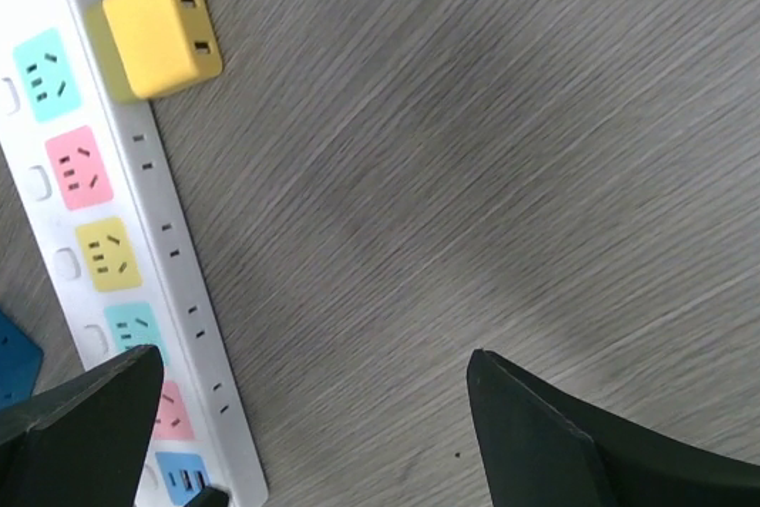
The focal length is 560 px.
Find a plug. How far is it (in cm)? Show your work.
Location: (160, 33)
Edges: (117, 49), (209, 18)
Apparent size = √((209 − 117)² + (49 − 18)²) = 97 px
True size ≈ 4.0 cm
Distance from the camera = focal length × true size / apparent size = 560 × 4.0 / 97 = 23.1 cm
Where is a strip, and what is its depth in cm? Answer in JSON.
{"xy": [78, 178], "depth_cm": 25.8}
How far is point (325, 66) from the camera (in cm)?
22.1
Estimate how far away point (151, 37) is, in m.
0.221
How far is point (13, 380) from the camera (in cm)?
35.4
